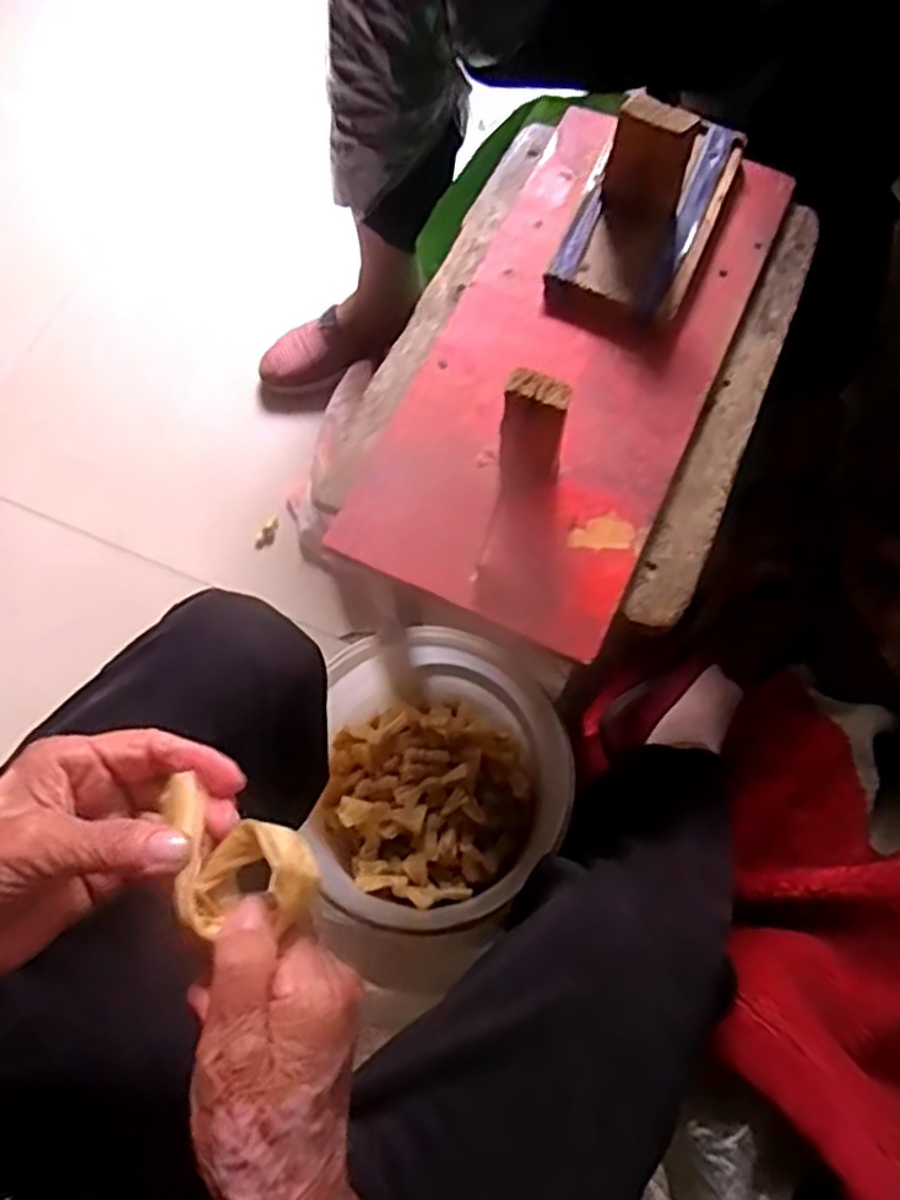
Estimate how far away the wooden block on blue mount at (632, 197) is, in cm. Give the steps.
Edges: (688, 112), (595, 327)
Physical span: about 14.2 cm
Span in the image = sqrt((688 - 595)^2 + (327 - 112)^2) = 234 px
Focal length: about 800 px
Distance from the camera = focal length * physical span / span in the image = 800 * 14.2 / 234 = 48.5 cm
